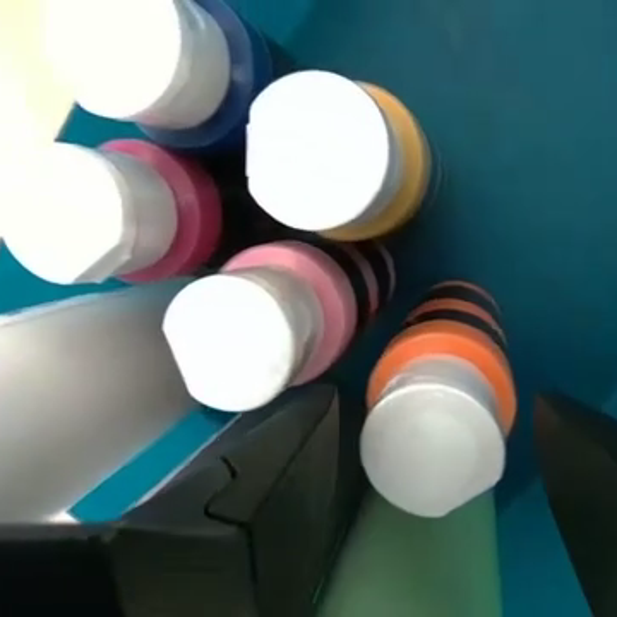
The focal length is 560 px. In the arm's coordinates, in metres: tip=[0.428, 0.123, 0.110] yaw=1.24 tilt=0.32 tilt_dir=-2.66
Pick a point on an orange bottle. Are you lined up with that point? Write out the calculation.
Orange bottle: pixel (432, 412)
Where the gripper would land: (438, 410)
Gap right in the picture ≈ 0.001 m
Gap up in the picture ≈ 0.003 m
Picture right, in the arm's axes = (cos(yaw), sin(yaw)) = (cos(1.24), sin(1.24)) = (0.325, 0.946)
Picture up, in the arm's axes = (-sin(yaw), cos(yaw)) = (-0.946, 0.325)
Move = gap right × picture right + gap up × picture up = 0.001 × (0.325, 0.946) + 0.003 × (-0.946, 0.325) = (-0.003, 0.002) m
Goal = tip + move = (0.428, 0.123) + (-0.003, 0.002) = (0.425, 0.125) m
Length of the move = √((-0.003)² + 0.002²) = 0.004 m
Lined up (within 0.02 m)? 0.004 < 0.02, so yes
